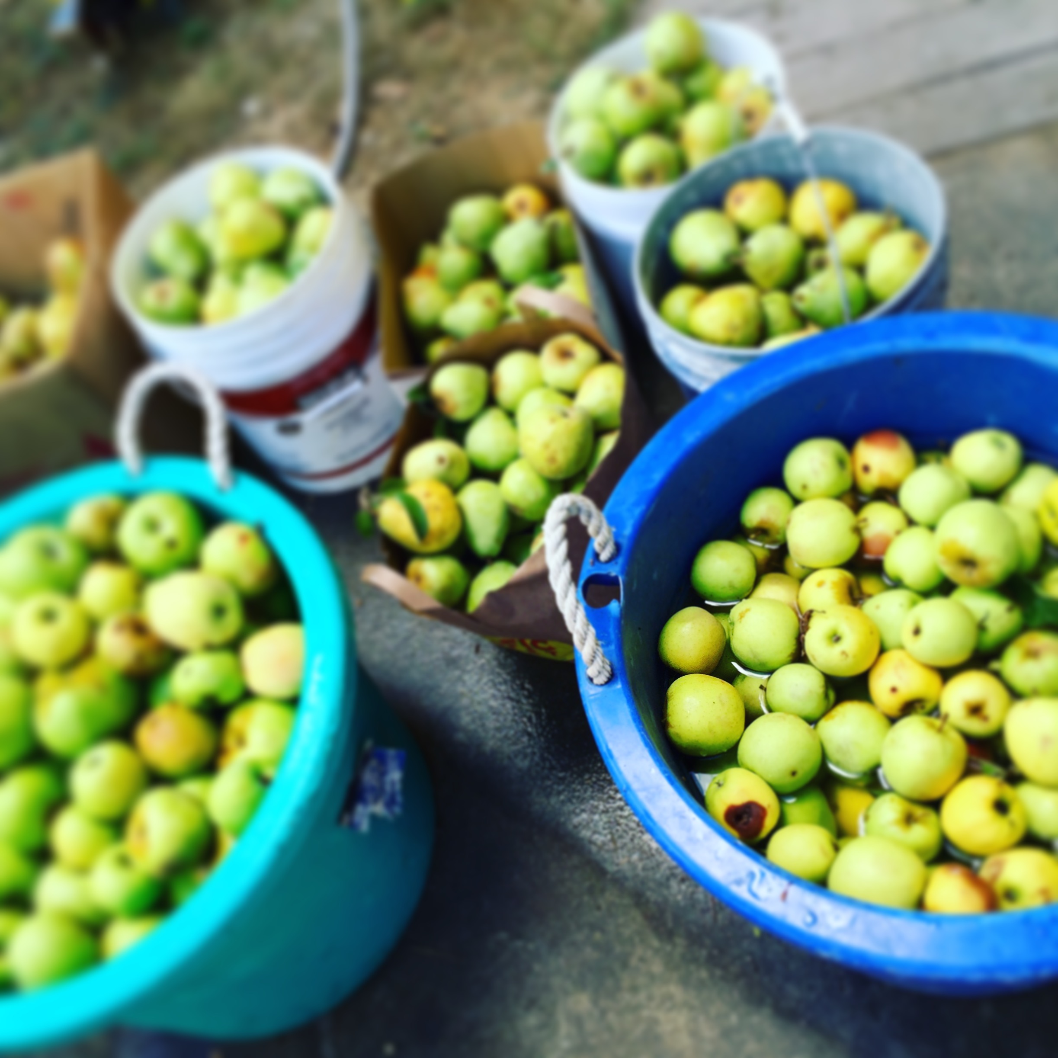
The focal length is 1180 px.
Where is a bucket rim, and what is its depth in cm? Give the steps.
Location: (743, 150)
Endpoints: (635, 290), (940, 185)
Apparent size = √((940 - 635)² + (290 - 185)²) = 323 px
Physical size ≈ 30.3 cm
Depth = focal length · physical size / apparent size = 1180 · 30.3 / 323 = 110.7 cm
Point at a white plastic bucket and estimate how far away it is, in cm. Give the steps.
Location: (285, 341)
Endpoints: (180, 176), (370, 477)
Apparent size = √((370 - 180)² + (477 - 176)²) = 356 px
Physical size ≈ 38.4 cm
Depth = focal length · physical size / apparent size = 1180 · 38.4 / 356 = 127.3 cm
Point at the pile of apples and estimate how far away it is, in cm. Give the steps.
Location: (499, 463)
Endpoints: (413, 581), (591, 344)
Apparent size = √((591 - 413)² + (581 - 344)²) = 296 px
Physical size ≈ 27.6 cm
Depth = focal length · physical size / apparent size = 1180 · 27.6 / 296 = 110.0 cm
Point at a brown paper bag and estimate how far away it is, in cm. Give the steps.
Location: (528, 586)
Endpoints: (484, 634), (563, 319)
Apparent size = √((563 - 484)² + (634 - 319)²) = 325 px
Physical size ≈ 27.9 cm
Depth = focal length · physical size / apparent size = 1180 · 27.9 / 325 = 101.3 cm
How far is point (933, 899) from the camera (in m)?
0.812
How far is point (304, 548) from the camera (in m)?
0.968
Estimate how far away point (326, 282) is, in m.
1.215
